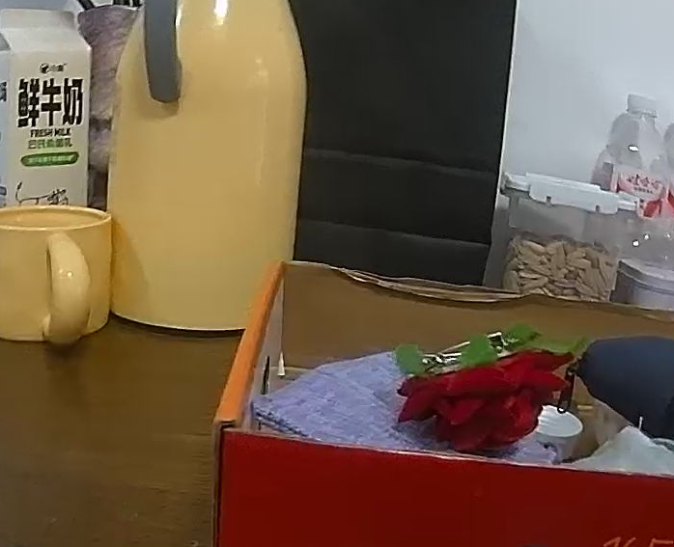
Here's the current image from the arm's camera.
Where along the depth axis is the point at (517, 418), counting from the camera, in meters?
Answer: 0.233 m
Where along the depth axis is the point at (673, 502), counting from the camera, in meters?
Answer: 0.191 m
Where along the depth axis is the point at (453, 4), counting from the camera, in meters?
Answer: 0.578 m
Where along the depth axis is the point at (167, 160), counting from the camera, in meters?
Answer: 0.464 m
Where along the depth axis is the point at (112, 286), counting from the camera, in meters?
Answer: 0.497 m
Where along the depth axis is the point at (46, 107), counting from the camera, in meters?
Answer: 0.537 m
